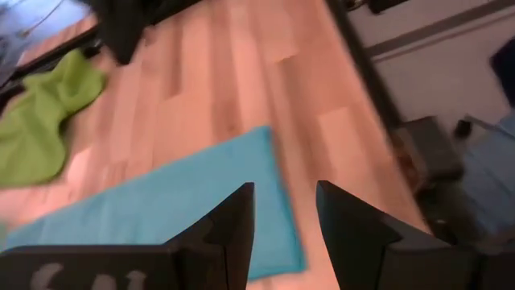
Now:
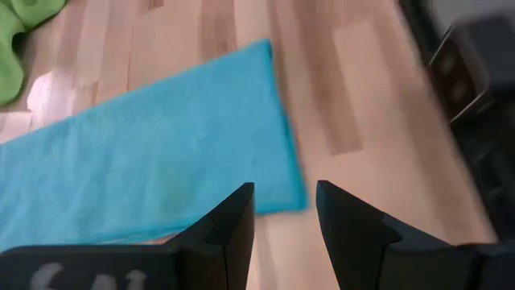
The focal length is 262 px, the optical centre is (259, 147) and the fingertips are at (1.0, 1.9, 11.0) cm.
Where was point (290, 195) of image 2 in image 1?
[290, 259]
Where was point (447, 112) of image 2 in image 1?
[410, 184]
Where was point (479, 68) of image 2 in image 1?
[419, 160]
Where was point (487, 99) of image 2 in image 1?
[431, 181]
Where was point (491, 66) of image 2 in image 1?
[428, 158]
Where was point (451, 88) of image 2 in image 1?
[407, 169]
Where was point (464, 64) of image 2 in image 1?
[409, 156]
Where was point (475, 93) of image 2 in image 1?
[420, 178]
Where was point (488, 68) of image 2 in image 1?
[425, 160]
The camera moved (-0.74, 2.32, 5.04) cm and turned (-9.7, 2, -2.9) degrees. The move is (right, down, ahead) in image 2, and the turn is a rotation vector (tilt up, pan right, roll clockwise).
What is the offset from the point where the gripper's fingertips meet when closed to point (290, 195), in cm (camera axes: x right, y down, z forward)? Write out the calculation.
Same point in image 1: (290, 259)
Lens distortion: small
Without the rotation = (290, 259) rotated by (9.7, -2, 2.9) degrees = (275, 210)
Shift in x = 275 - 290 = -15 px
Pixels from centre = 275 - 259 = 16 px
Depth = (focal length * move right - pixels from centre * move ahead) / shift = (262 * (-0.74) - 16 * 5.04) / (-15) = (-193.88 - 80.64) / (-15) = -274.52 / (-15) = 18.3 cm
Right of the camera = (x - centre x) * depth / focal length = (290 - 259) * 18.3 / 262 = 2.2 cm
Down from the camera = (y - centre y) * depth / focal length = (195 - 147) * 18.3 / 262 = 3.4 cm
Offset = (right, down, depth) - fingertips = (2.2, 3.4, 18.3) - (1.0, 1.9, 11.0) = (1.2, 1.5, 7.3) cm
If I closed now, would that point be between the fingertips? no
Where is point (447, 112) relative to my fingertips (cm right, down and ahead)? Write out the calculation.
Same point in image 1: (410, 184)
Lens distortion: small
Without the rotation = (410, 184) rotated by (9.7, -2, 2.9) degrees = (396, 146)
Shift in x = 396 - 447 = -51 px
Pixels from centre = 396 - 259 = 137 px
Depth = (focal length * move right - pixels from centre * move ahead) / shift = (262 * (-0.74) - 137 * 5.04) / (-51) = (-193.88 - 690.48) / (-51) = -884.36 / (-51) = 17.3 cm
Right of the camera = (x - centre x) * depth / focal length = (447 - 259) * 17.3 / 262 = 12.4 cm
Down from the camera = (y - centre y) * depth / focal length = (112 - 147) * 17.3 / 262 = -2.3 cm
Offset = (right, down, depth) - fingertips = (12.4, -2.3, 17.3) - (1.0, 1.9, 11.0) = (11.4, -4.2, 6.3) cm
If I closed now, would that point be between the fingertips? no
